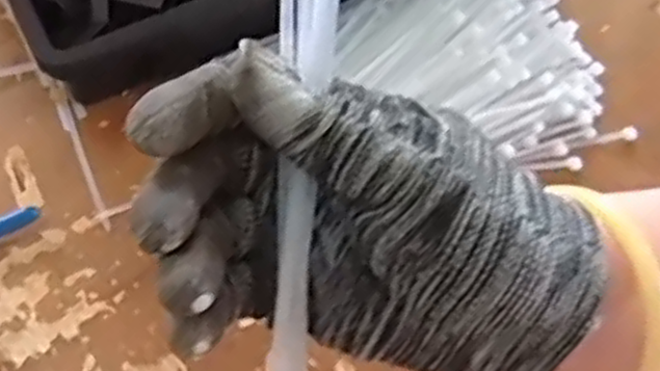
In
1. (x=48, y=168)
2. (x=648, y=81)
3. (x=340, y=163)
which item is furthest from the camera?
(x=648, y=81)

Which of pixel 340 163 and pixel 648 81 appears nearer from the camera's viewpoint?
pixel 340 163

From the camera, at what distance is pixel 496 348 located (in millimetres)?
232

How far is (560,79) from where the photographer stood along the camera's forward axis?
18.82 inches

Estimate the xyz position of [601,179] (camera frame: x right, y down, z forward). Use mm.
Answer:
(149, -4, 467)

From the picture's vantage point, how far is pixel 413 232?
0.701 ft

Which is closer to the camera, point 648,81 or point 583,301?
point 583,301

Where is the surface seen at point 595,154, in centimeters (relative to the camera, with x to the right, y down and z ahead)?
(14.7, -1.8, 47.1)

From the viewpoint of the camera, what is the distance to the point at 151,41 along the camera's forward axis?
16.77 inches

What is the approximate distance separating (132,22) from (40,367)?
182 mm

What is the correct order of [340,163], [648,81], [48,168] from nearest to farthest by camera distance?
[340,163] < [48,168] < [648,81]

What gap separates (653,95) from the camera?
493 mm

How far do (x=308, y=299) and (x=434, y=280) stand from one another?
0.04m

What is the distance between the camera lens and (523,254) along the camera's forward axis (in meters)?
0.22

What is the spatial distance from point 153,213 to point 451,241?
0.257ft

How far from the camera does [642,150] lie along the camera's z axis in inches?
18.72

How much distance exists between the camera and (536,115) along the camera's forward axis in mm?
469

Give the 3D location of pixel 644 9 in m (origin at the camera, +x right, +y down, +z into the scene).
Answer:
(0.198, -0.112, 0.531)

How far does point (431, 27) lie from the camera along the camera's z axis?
1.538 feet

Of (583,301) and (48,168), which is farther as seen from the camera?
(48,168)

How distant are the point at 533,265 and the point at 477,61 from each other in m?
0.27

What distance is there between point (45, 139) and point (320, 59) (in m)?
0.26
